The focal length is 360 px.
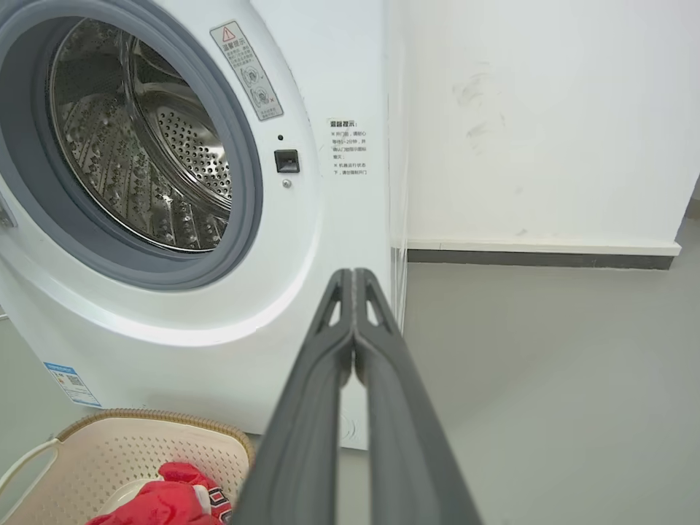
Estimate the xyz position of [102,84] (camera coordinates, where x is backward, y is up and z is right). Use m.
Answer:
(-0.635, 0.325, -0.451)

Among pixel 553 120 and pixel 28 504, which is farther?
pixel 553 120

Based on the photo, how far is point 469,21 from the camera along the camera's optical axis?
72.8 centimetres

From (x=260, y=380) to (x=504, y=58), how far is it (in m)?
0.79

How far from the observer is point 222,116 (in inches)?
12.90

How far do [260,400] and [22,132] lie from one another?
0.46 metres

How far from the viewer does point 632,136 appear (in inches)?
30.64

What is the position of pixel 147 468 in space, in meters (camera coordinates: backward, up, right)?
(-0.547, -0.319, -0.313)

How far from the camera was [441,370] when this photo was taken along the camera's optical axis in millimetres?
718

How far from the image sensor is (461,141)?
0.86 meters

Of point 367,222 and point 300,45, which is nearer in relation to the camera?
point 300,45

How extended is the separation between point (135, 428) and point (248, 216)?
37.4 cm

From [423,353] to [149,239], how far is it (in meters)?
0.55

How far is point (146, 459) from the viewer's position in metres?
0.54

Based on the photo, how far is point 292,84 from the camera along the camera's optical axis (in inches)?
11.81

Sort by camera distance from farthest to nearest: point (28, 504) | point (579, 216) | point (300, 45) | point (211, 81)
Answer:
point (579, 216) → point (28, 504) → point (211, 81) → point (300, 45)

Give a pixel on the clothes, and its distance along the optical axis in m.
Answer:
(174, 499), 0.429 m

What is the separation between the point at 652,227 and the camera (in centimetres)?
87.0
